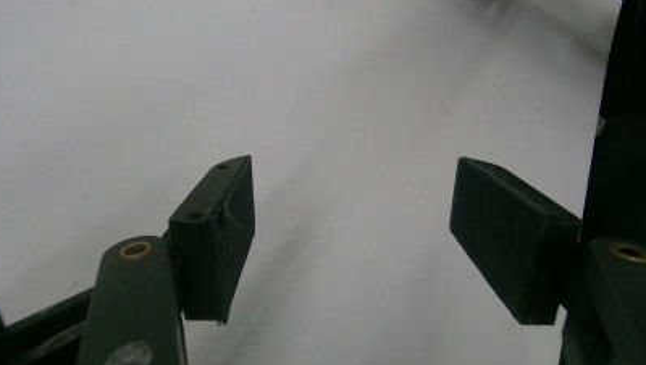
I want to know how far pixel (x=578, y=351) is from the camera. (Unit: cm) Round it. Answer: 6
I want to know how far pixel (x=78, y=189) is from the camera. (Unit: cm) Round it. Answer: 14
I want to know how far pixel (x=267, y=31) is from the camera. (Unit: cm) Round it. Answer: 22
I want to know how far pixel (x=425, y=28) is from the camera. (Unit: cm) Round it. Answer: 28
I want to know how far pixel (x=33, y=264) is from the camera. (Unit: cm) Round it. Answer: 12
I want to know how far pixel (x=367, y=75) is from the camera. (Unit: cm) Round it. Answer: 23
